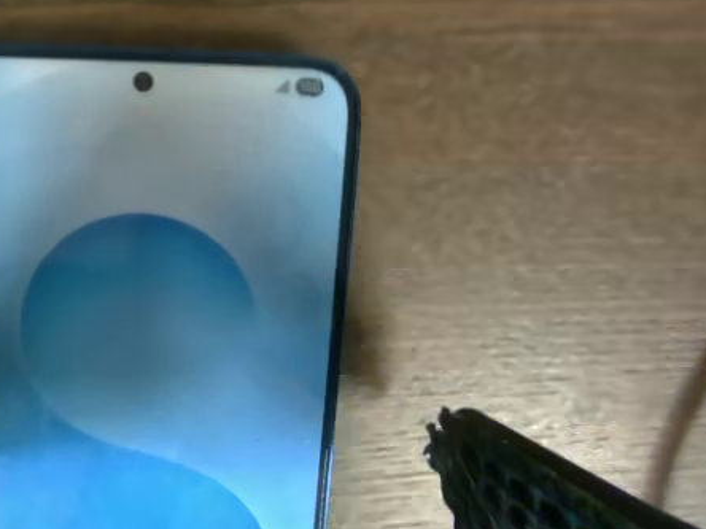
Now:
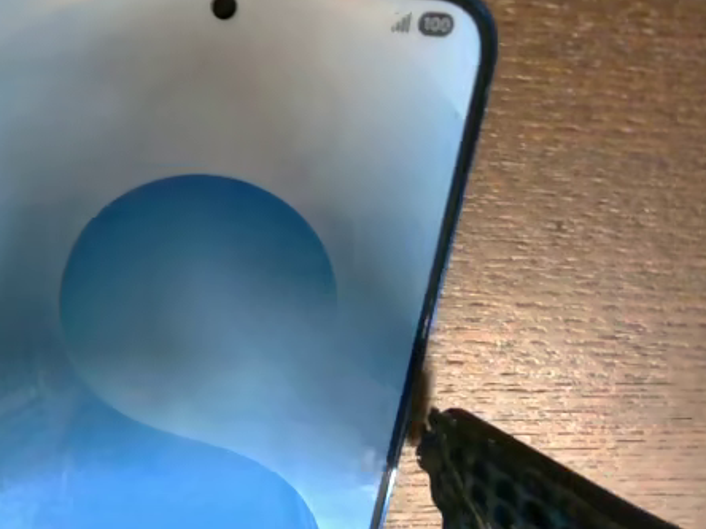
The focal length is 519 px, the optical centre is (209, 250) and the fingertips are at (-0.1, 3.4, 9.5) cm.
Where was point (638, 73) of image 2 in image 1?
[473, 113]
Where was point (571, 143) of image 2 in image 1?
[430, 171]
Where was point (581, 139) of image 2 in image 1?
[437, 167]
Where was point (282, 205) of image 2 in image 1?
[202, 236]
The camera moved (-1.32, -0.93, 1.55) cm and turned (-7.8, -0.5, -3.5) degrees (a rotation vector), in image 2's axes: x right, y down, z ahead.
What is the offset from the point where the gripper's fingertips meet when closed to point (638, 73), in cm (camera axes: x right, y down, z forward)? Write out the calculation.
Match in image 1: (473, 113)
Lens distortion: small
Corrected for the turn = (473, 113) rotated by (7.8, 0.5, 3.5) degrees = (501, 51)
Disparity in x = 501 - 638 = -137 px
Pixels from centre = 501 - 209 = 292 px
Depth = (focal length * move right - pixels from centre * move ahead) / disparity = (519 * (-1.32) - 292 * 1.55) / (-137) = (-685.08 - 452.6) / (-137) = -1137.68 / (-137) = 8.3 cm
Right of the camera = (x - centre x) * depth / focal length = (638 - 209) * 8.3 / 519 = 6.9 cm
Down from the camera = (y - centre y) * depth / focal length = (73 - 250) * 8.3 / 519 = -2.8 cm
Offset = (right, down, depth) - fingertips = (6.9, -2.8, 8.3) - (-0.1, 3.4, 9.5) = (7.0, -6.2, -1.2) cm
Between the fingers? no
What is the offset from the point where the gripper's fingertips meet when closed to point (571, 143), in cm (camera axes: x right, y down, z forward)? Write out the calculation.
Match in image 1: (430, 171)
Lens distortion: small
Corrected for the turn = (430, 171) rotated by (7.8, 0.5, 3.5) degrees = (449, 111)
Disparity in x = 449 - 571 = -122 px
Pixels from centre = 449 - 209 = 240 px
Depth = (focal length * move right - pixels from centre * move ahead) / disparity = (519 * (-1.32) - 240 * 1.55) / (-122) = (-685.08 - 372) / (-122) = -1057.08 / (-122) = 8.7 cm
Right of the camera = (x - centre x) * depth / focal length = (571 - 209) * 8.7 / 519 = 6.1 cm
Down from the camera = (y - centre y) * depth / focal length = (143 - 250) * 8.7 / 519 = -1.8 cm
Offset = (right, down, depth) - fingertips = (6.1, -1.8, 8.7) - (-0.1, 3.4, 9.5) = (6.2, -5.2, -0.8) cm
Between the fingers? no
